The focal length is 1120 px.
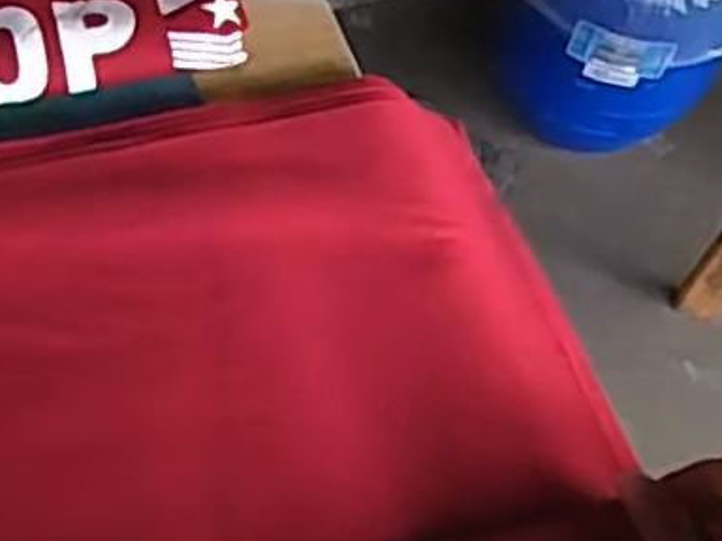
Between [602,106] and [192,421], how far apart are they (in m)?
1.199

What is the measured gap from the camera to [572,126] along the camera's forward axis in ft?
5.421

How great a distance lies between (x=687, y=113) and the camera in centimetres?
169.5

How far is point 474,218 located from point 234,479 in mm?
191

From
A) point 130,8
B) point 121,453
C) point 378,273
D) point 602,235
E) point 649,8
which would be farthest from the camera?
point 602,235

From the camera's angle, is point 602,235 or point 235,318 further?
point 602,235

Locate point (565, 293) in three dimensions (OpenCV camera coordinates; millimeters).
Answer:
(270, 30, 1556)

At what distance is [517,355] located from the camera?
1.807 ft

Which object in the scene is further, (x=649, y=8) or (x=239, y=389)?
(x=649, y=8)

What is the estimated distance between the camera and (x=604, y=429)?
0.553 metres

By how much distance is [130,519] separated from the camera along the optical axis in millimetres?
469

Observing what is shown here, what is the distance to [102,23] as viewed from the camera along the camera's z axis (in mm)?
604

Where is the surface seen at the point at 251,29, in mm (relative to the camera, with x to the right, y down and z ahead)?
(-64, -141, 648)

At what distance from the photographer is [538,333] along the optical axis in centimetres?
56.6

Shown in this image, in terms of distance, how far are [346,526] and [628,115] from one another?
121.6 centimetres

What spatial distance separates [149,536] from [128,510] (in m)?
0.014

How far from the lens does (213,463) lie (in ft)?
1.591

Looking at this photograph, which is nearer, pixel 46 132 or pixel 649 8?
pixel 46 132

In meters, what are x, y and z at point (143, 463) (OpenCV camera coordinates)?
(-0.094, 0.083, 0.479)

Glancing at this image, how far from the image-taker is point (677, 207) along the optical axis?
175.5 cm

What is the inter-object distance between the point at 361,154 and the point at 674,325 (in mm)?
1078

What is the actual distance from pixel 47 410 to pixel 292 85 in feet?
0.811

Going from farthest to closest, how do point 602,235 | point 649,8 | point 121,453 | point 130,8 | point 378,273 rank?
point 602,235 → point 649,8 → point 130,8 → point 378,273 → point 121,453
